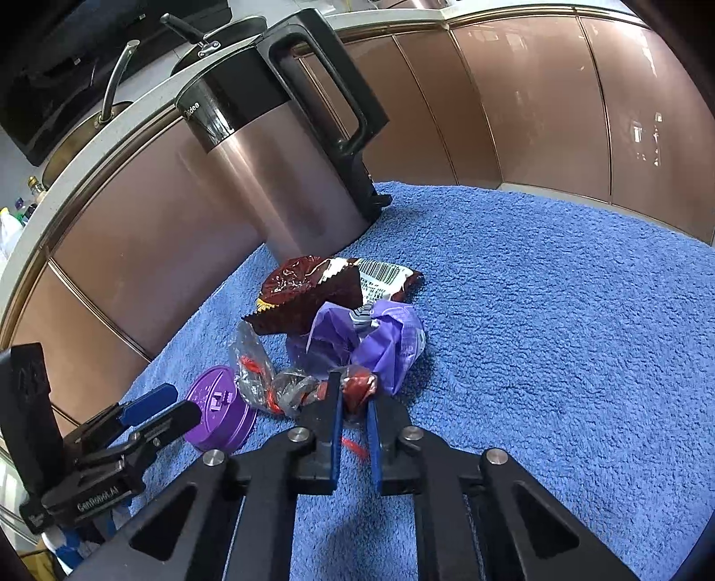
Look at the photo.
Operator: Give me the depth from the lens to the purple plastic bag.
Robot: Maybe 120 millimeters.
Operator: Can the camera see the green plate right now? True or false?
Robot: False.
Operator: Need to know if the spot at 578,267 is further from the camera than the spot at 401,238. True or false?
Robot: False.
